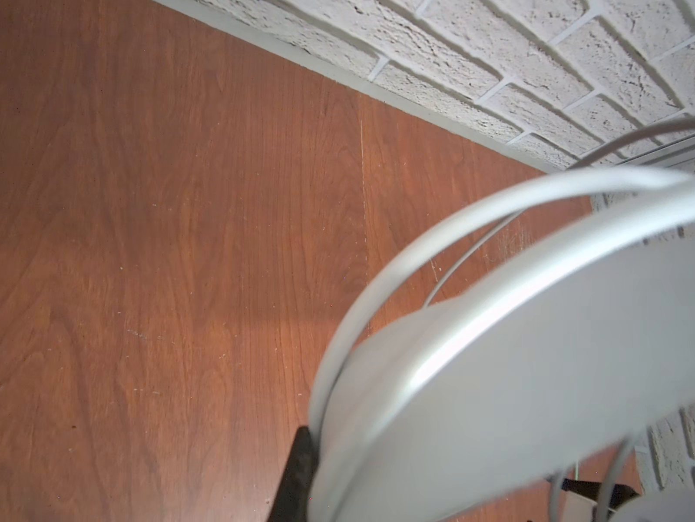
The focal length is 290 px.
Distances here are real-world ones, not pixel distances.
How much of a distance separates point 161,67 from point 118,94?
43 millimetres

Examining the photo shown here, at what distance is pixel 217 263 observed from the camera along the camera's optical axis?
0.233 meters

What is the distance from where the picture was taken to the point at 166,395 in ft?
0.645

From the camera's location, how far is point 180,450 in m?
0.195

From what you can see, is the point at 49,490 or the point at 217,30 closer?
the point at 49,490

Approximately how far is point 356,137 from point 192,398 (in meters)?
0.295

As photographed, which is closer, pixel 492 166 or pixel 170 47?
pixel 170 47

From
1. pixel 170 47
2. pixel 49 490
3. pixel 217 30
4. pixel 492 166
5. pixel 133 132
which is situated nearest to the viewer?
pixel 49 490

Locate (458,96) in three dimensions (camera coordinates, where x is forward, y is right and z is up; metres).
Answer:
(0.446, 0.158, 0.219)

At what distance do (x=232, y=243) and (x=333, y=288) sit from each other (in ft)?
0.341

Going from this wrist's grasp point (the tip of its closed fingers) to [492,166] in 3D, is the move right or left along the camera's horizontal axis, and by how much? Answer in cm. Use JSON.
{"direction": "right", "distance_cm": 23.5}

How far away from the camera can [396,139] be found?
38.1cm

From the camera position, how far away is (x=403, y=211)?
0.365 metres

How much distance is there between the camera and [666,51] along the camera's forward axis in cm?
41.6

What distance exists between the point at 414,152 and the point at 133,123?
31.0 cm

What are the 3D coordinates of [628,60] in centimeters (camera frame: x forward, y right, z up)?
(42.1, 35.7, 23.9)

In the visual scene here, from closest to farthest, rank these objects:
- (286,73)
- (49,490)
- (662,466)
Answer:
(49,490) < (286,73) < (662,466)

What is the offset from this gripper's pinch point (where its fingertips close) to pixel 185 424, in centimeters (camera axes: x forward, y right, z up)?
(10.8, -10.9, -5.8)

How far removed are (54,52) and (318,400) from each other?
0.964ft

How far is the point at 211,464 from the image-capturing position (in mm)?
204

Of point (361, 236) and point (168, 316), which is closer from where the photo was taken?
point (168, 316)

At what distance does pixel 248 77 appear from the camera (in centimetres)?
28.1

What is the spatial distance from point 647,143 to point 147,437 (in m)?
0.868

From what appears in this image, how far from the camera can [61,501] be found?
15.7 centimetres

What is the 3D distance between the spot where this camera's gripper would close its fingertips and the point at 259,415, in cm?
16.4

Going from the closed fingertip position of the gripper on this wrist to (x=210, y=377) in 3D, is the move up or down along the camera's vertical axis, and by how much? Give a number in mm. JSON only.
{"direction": "down", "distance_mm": 30}

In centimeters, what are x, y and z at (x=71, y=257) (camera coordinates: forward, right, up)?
(18.1, -18.7, 0.2)
